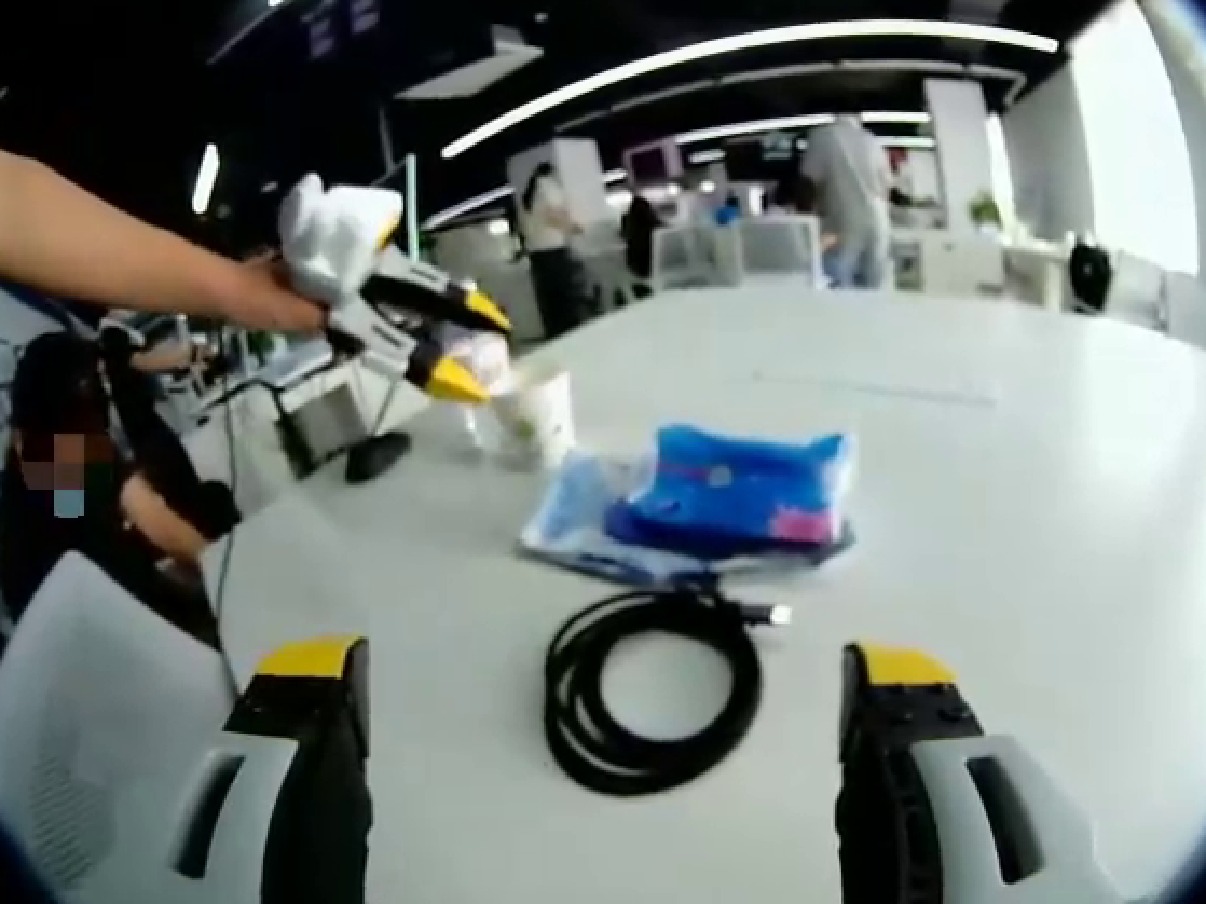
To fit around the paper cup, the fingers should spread 0.07m.
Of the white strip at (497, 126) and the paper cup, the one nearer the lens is the paper cup.
